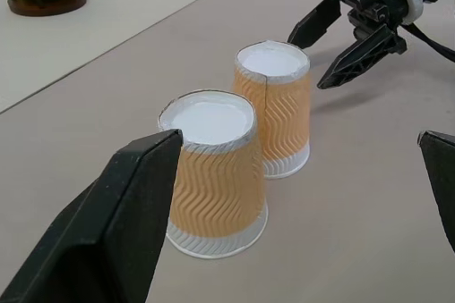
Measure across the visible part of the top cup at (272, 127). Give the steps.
Real size ≈ 10.5 cm
Endpoints: (272, 41), (272, 178)
Size in the image = 178 - 41 = 137 px
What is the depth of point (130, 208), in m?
0.067
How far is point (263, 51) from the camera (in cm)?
25.7
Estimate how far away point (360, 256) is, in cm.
22.5
